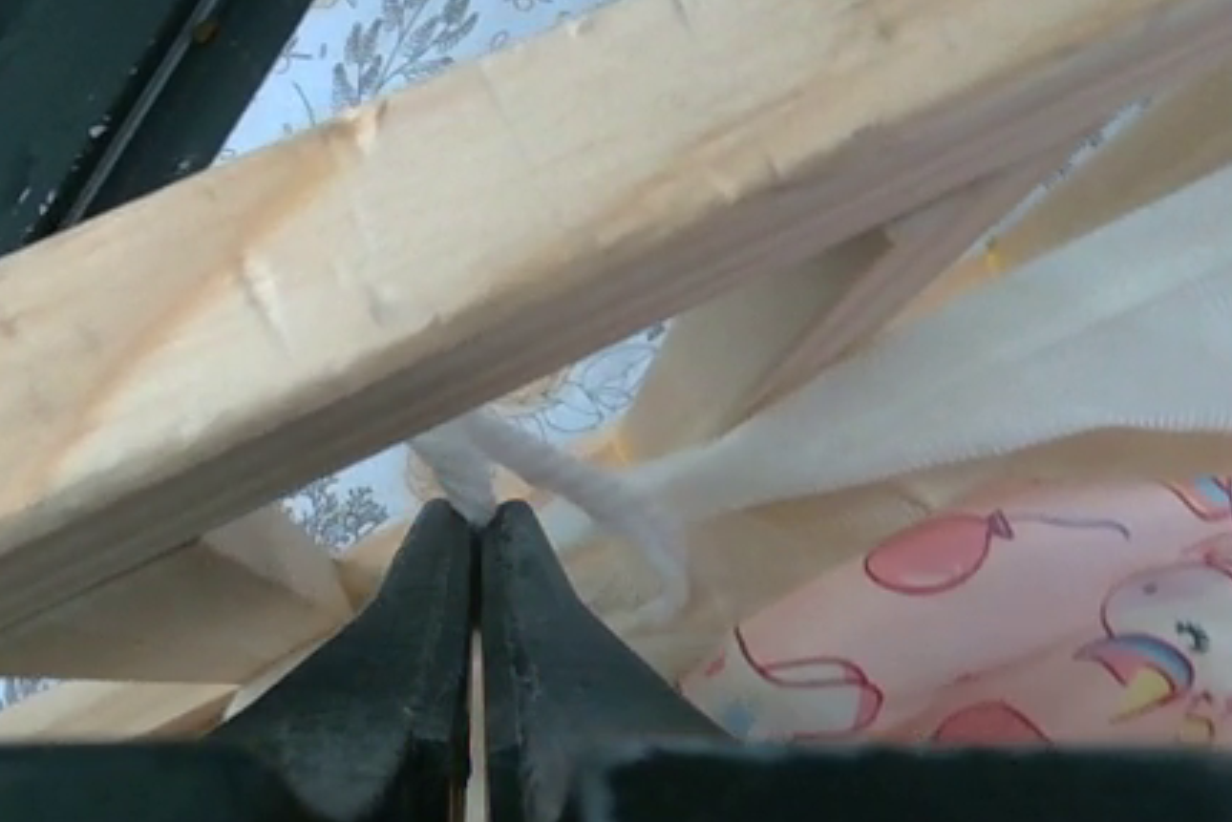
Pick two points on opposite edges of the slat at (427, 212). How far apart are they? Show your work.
Real size ≈ 2.1 cm
Endpoints: (382, 104), (503, 389)
Size in the image = √((503 − 382)² + (389 − 104)²) = 310 px
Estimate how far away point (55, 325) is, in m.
0.074
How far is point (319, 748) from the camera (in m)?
0.076
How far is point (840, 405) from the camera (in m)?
0.165
